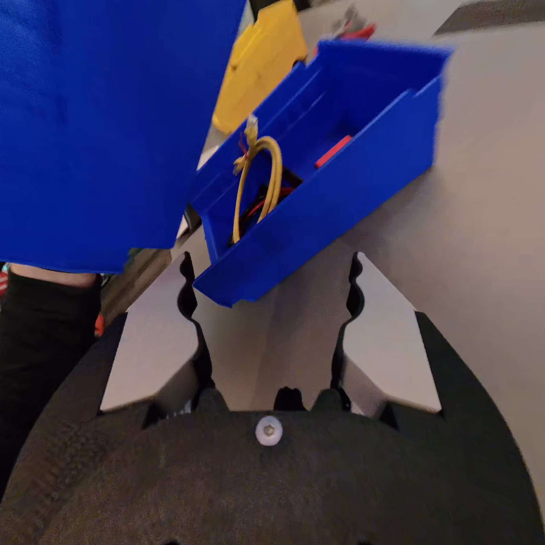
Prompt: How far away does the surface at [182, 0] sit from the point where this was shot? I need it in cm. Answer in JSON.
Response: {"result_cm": 7.3}

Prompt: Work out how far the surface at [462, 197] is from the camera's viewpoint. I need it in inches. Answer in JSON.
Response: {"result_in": 8.4}

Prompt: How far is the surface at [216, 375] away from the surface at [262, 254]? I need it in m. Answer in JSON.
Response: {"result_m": 0.179}

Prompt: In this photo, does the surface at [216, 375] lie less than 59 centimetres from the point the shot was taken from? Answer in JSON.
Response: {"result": true}

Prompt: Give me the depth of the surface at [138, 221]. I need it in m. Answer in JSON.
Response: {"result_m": 0.123}

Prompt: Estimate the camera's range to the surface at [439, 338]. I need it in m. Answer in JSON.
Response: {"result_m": 0.076}

